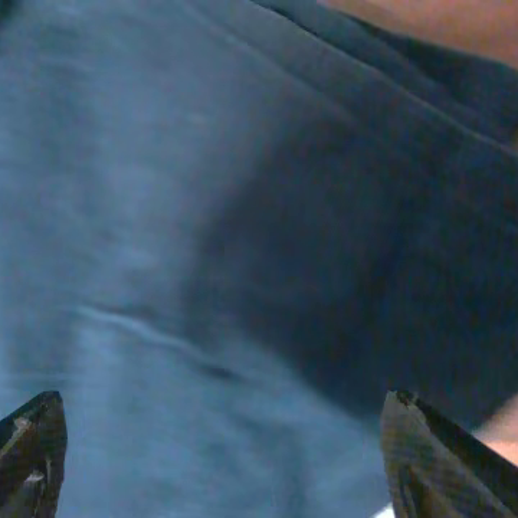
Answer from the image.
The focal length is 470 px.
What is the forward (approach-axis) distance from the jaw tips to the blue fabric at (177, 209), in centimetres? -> The approach depth from the fingertips to the blue fabric at (177, 209) is about 9.4 centimetres.
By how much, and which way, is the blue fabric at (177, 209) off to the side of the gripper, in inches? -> The lateral move that lines the hand up with the blue fabric at (177, 209) is 0.6 inches to the left.
